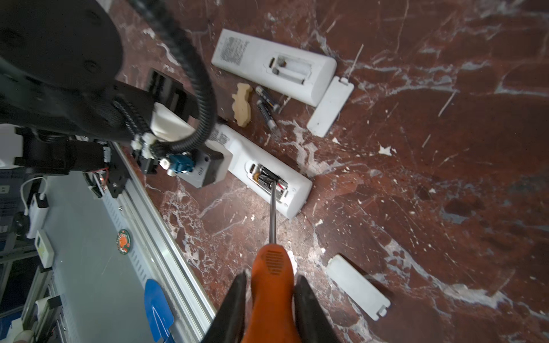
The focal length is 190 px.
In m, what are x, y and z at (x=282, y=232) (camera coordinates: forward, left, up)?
(0.247, -0.018, -0.071)

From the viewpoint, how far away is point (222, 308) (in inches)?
2.79

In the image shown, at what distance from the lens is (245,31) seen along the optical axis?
0.931ft

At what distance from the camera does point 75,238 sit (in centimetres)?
53.9

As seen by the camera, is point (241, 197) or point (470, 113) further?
point (241, 197)

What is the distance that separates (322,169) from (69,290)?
774 millimetres

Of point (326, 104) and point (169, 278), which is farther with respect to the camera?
point (169, 278)

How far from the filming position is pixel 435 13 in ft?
0.591

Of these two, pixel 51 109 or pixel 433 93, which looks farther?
pixel 433 93

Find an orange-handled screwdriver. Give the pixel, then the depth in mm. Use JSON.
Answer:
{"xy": [272, 267], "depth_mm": 85}

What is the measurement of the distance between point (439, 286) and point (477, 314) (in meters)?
0.028

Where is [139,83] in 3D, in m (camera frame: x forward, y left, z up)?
(0.415, 0.274, 0.181)

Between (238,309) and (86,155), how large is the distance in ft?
1.678

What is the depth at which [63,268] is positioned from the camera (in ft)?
1.882

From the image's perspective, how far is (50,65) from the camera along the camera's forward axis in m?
0.097

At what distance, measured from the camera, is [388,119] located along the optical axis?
0.195 m

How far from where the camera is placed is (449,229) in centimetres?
17.1

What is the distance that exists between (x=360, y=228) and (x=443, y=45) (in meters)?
0.178
